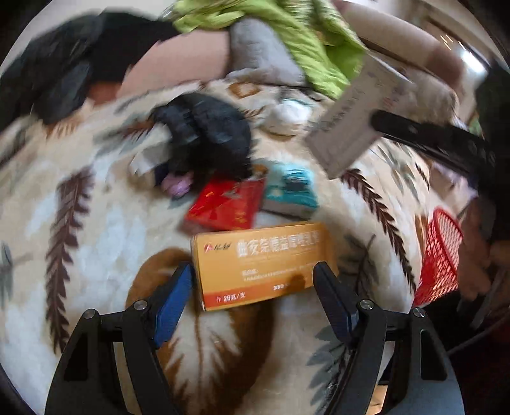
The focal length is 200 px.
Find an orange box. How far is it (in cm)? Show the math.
Pixel: (263, 262)
Edges: (260, 228), (269, 299)
Apparent size = sqrt((269 - 260)^2 + (299 - 228)^2) = 72 px
True size ≈ 4.7 cm
Depth = focal length * true size / apparent size = 200 * 4.7 / 72 = 13.1 cm
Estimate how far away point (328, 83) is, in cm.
54.6
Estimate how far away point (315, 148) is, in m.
0.173
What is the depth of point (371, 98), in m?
0.122
